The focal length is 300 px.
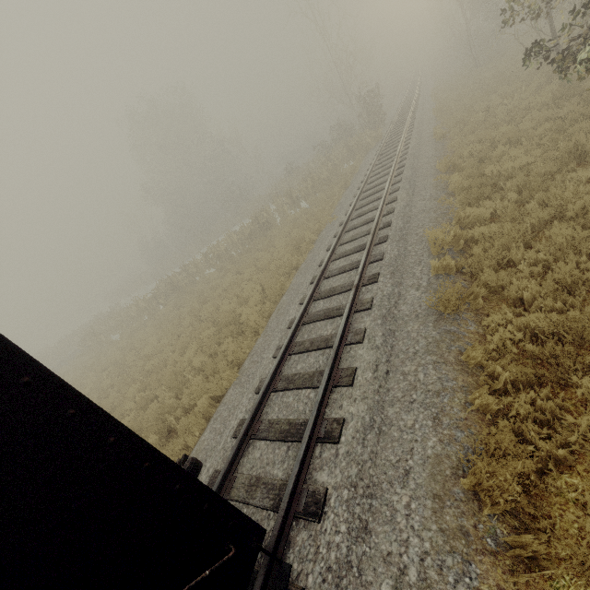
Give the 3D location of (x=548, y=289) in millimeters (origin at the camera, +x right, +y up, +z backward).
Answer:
(4160, 83, -4832)

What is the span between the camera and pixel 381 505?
367 centimetres

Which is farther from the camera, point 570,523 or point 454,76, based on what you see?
point 454,76

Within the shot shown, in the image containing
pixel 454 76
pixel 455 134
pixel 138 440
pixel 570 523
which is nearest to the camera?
pixel 138 440

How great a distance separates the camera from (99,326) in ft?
86.5

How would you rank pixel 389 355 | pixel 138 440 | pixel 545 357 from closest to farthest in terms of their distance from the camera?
pixel 138 440, pixel 545 357, pixel 389 355

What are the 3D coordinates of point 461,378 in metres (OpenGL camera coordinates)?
(2.55, -1.28, -4.52)

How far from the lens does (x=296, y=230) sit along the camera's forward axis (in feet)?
55.3

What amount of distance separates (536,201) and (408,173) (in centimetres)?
672

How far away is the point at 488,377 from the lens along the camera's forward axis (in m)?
4.55

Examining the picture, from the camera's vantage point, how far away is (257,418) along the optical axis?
5.86 metres

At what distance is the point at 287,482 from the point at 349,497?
1.02 meters

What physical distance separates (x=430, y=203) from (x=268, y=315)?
667 centimetres

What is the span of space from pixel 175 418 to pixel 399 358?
7.06 meters

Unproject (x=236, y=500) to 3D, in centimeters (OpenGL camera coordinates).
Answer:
(-93, -326, -468)

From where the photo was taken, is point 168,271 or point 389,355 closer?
point 389,355

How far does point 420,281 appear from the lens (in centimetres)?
670

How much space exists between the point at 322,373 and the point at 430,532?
2976mm

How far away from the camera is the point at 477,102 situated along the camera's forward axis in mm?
16250

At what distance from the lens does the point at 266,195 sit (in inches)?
1374

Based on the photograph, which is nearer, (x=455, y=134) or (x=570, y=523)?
(x=570, y=523)

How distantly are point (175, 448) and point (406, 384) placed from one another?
5665 millimetres
